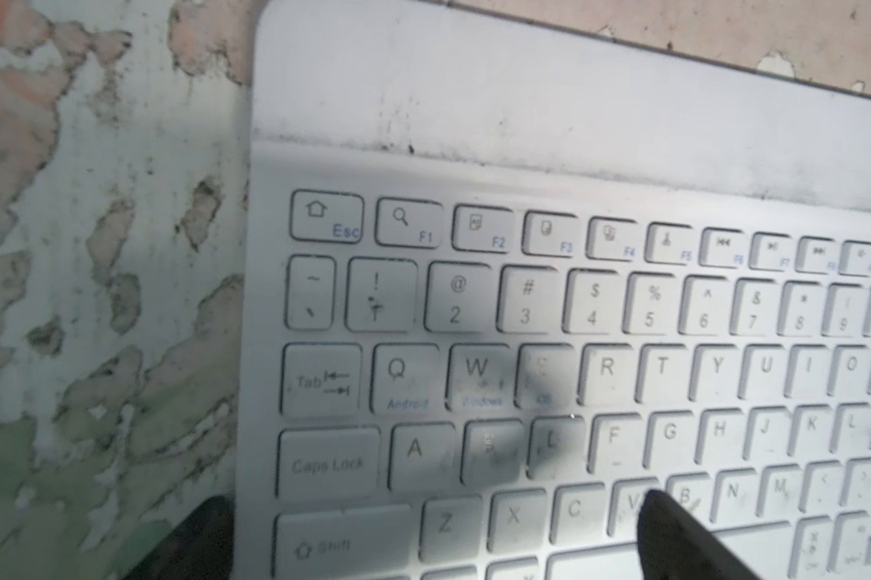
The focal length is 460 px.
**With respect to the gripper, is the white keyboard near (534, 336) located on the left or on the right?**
right

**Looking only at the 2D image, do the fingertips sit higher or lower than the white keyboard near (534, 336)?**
lower

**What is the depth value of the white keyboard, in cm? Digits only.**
10.9

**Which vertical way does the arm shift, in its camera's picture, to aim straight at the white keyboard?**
up

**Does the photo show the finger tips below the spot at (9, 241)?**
yes

